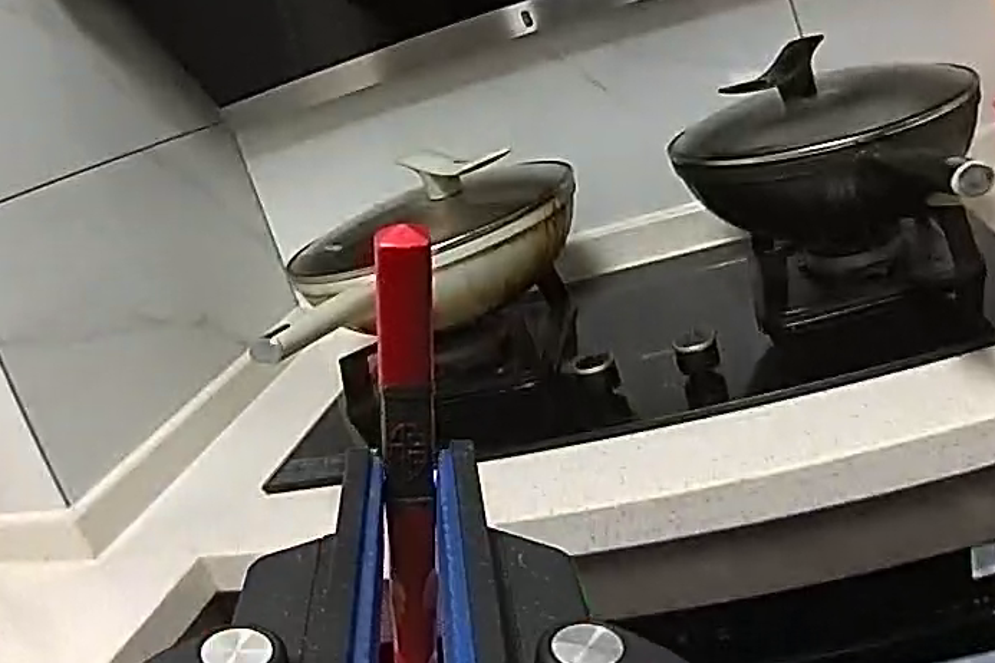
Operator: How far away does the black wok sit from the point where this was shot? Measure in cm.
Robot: 67.6cm
